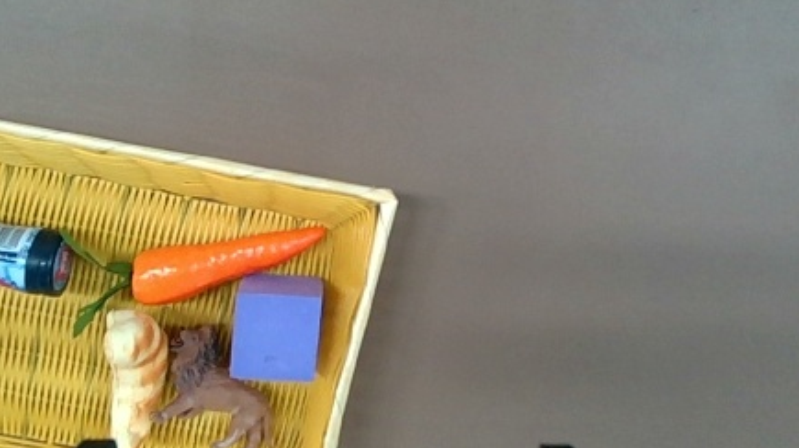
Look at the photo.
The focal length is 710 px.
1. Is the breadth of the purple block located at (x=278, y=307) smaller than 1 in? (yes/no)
no
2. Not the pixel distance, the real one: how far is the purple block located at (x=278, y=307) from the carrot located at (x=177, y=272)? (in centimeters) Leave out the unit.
8.1
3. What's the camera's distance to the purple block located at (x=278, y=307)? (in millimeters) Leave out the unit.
493
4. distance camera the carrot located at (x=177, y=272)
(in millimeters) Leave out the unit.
512
